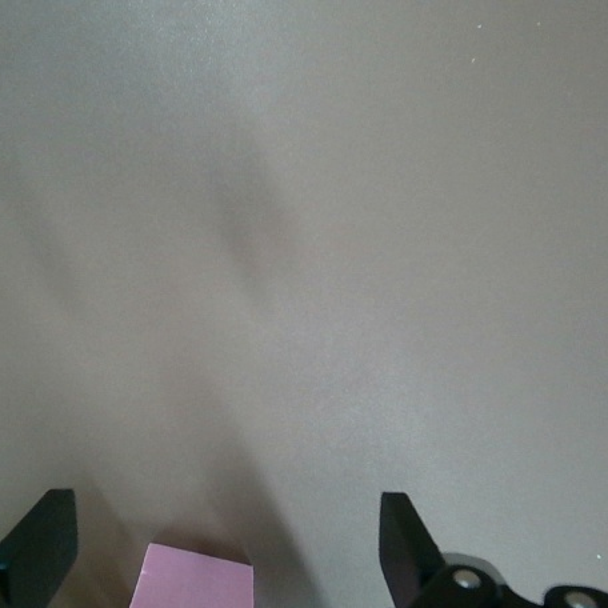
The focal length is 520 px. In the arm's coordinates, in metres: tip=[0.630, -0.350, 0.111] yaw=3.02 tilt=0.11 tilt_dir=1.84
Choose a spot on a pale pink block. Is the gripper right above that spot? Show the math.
Pale pink block: at (190, 594)
Spot straight below the gripper: (231, 402)
Gap right in the image ≈ -0.024 m
Gap up in the image ≈ -0.092 m
Image right, in the arm's axes = (cos(yaw), sin(yaw)) = (cos(3.02), sin(3.02)) = (-0.993, 0.121)
Image up, in the arm's axes = (-sin(yaw), cos(yaw)) = (-0.121, -0.993)
Move = gap right * image right + gap up * image up = -0.024 * (-0.993, 0.121) + (-0.092) * (-0.121, -0.993) = (0.035, 0.088) m
Target = tip + move = (0.630, -0.350) + (0.035, 0.088) = (0.665, -0.262) m
Length of the move = sqrt(0.035^2 + 0.088^2) = 0.095 m
Lined up (within 0.02 m)? 0.095 >= 0.02, so no
